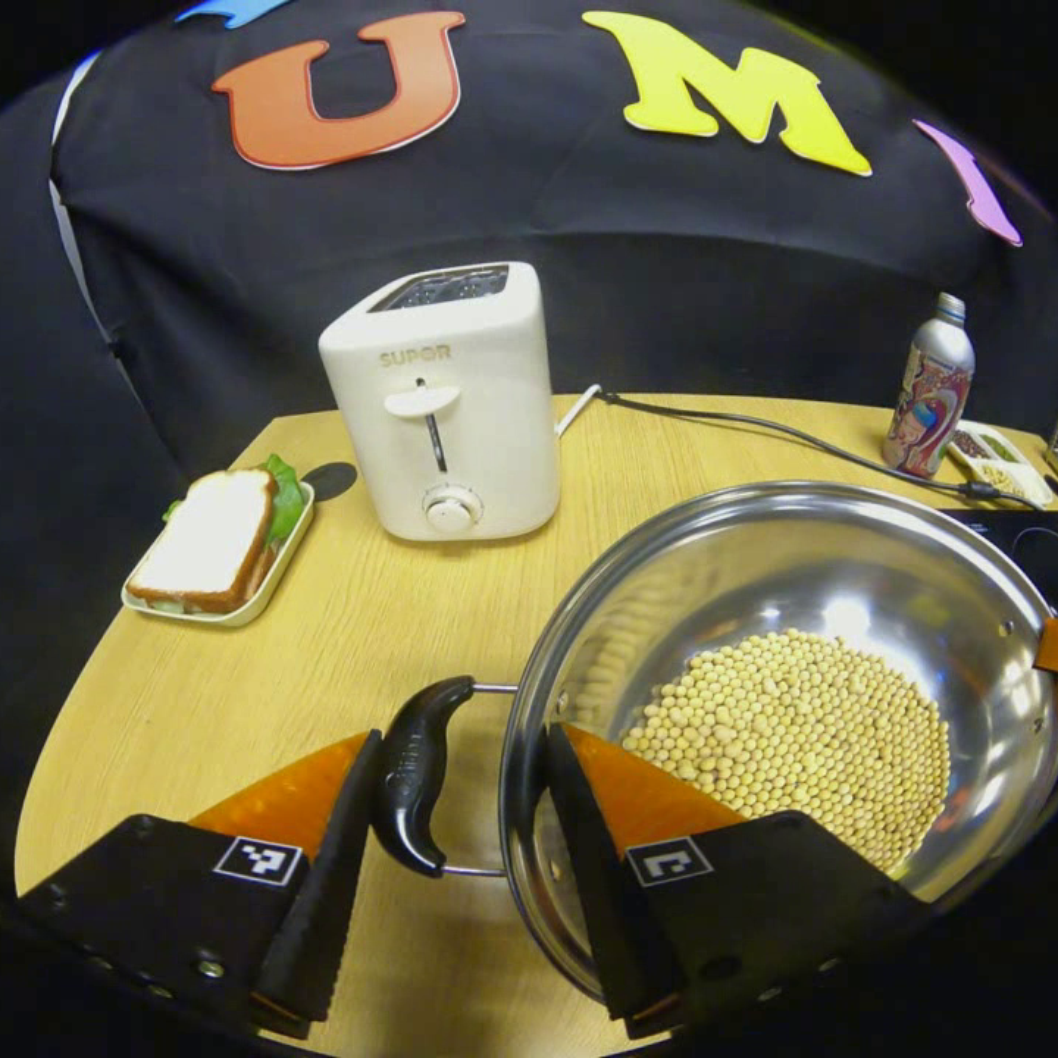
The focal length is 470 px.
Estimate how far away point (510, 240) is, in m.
0.42
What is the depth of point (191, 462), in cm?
61.2
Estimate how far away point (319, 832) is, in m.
0.08
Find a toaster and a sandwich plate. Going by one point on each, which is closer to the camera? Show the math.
Toaster: at (434, 350), depth: about 21.0 cm
Sandwich plate: at (244, 614), depth: about 26.6 cm
Comparison: 21.0 < 26.6
Closer to the camera: toaster
